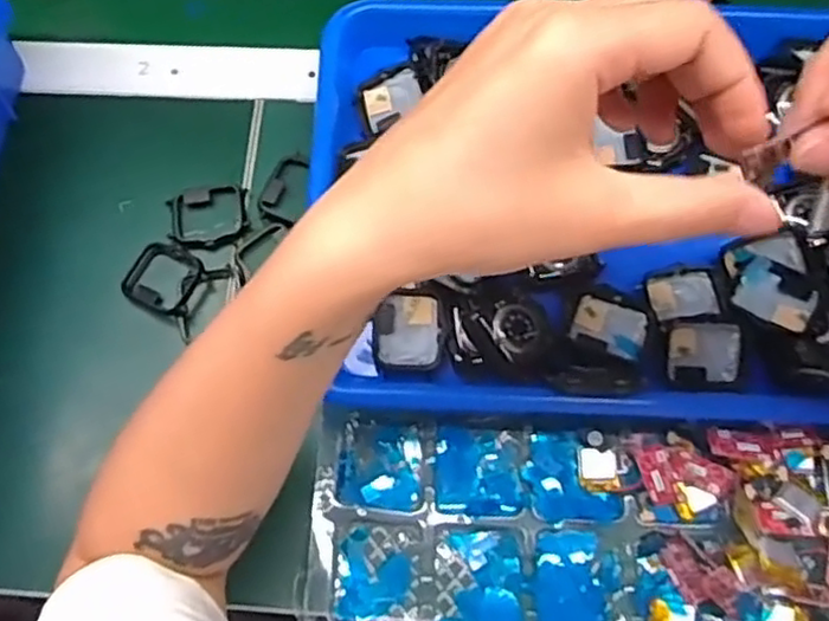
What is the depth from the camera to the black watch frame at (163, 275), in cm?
43.9
